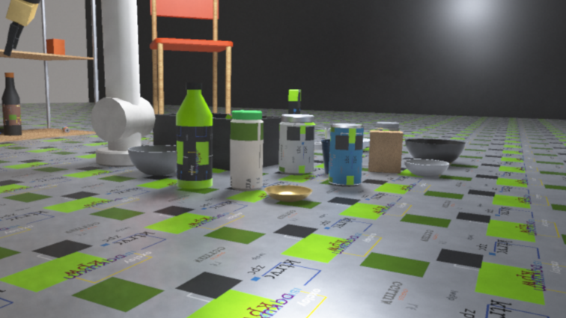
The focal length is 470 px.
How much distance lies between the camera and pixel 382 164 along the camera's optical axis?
3.671 feet

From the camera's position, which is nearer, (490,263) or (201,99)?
(490,263)

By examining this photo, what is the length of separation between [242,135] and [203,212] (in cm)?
19.2

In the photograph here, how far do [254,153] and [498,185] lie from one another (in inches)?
20.63

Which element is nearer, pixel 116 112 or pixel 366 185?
pixel 366 185

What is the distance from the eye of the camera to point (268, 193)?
79.4 cm

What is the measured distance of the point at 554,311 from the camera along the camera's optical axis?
1.373 ft

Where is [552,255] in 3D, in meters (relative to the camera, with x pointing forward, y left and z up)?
(0.566, -0.317, -0.114)

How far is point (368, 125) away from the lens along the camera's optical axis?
2763 millimetres

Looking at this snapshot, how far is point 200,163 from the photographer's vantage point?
881 millimetres

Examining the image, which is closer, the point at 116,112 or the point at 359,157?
the point at 359,157

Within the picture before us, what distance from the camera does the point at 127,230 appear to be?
0.615 meters

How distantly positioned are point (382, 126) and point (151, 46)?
177.1cm

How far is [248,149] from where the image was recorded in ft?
2.823

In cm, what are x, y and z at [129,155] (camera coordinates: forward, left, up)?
(99.8, 32.9, 0.8)

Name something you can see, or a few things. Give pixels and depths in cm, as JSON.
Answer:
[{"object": "bowl", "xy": [426, 169], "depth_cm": 105.1}, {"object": "box", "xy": [385, 151], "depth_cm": 111.4}, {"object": "bottle", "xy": [194, 141], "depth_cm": 87.1}, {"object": "can", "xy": [346, 154], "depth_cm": 92.9}]

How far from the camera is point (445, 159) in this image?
4.024 ft

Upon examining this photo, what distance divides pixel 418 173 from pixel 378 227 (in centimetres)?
44.6
